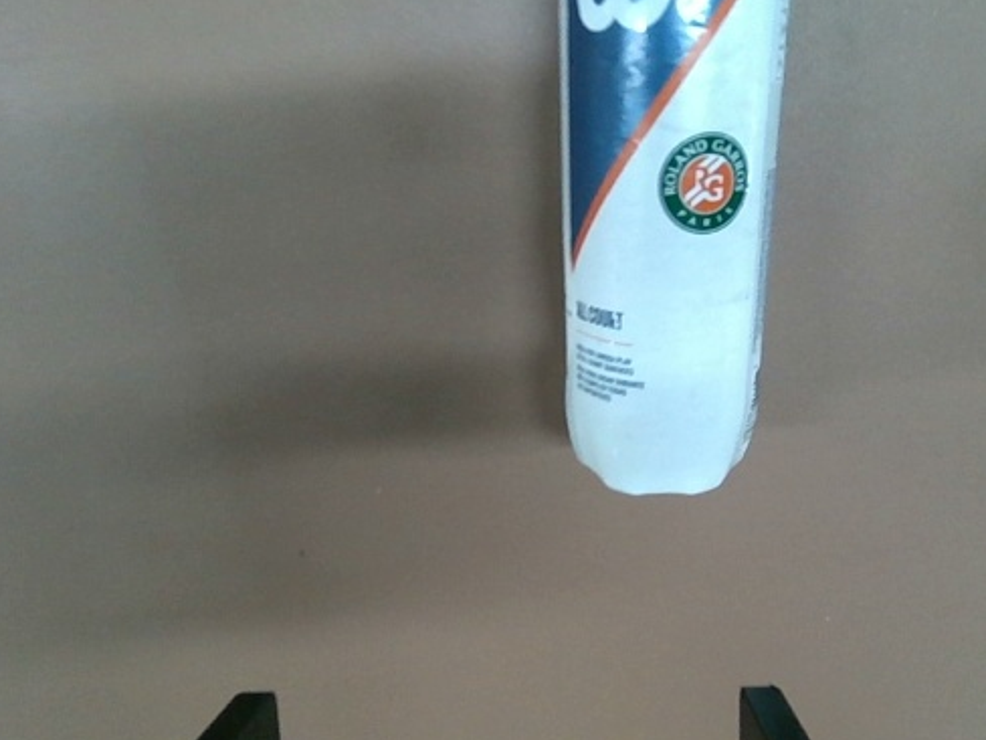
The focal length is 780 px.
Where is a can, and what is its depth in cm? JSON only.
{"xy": [671, 9], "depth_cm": 22.1}
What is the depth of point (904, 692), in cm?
42.2
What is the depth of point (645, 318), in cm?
26.5
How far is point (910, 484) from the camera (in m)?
0.367
